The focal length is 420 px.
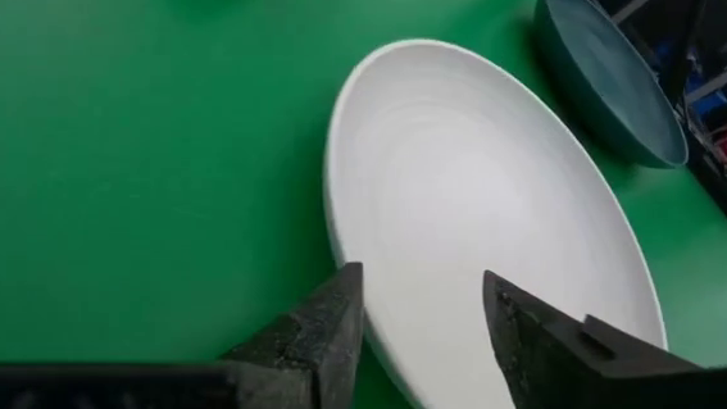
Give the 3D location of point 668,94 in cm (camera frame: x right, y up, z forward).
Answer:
(32.4, 11.7, 42.2)

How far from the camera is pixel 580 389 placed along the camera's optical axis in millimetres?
60

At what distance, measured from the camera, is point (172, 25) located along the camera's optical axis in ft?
0.539

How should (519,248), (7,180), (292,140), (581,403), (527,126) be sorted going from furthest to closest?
(527,126) > (519,248) > (292,140) > (7,180) > (581,403)

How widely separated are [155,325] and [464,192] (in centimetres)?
14.3

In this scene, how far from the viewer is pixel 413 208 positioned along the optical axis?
6.92 inches

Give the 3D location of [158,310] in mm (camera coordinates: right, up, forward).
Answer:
(-56, -29, 114)

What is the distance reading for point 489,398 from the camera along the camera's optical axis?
0.147 metres

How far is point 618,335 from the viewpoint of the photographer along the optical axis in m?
0.063

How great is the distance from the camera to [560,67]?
314 mm

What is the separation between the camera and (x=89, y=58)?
139mm

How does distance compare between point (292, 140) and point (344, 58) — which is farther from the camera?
point (344, 58)

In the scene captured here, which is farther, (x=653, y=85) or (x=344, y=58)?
(x=653, y=85)

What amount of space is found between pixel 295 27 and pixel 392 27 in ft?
0.252

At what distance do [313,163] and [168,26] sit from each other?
3.05 inches

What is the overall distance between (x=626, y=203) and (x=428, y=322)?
250 millimetres

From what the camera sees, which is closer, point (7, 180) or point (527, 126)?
point (7, 180)

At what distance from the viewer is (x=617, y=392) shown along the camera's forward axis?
52 mm

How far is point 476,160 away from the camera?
0.216m

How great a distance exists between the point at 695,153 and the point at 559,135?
338mm

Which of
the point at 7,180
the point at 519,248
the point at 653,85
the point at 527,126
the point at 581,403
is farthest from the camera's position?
the point at 653,85

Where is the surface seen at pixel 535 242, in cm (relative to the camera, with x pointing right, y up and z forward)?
(9.0, -2.0, 21.2)

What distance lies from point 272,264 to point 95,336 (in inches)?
2.08
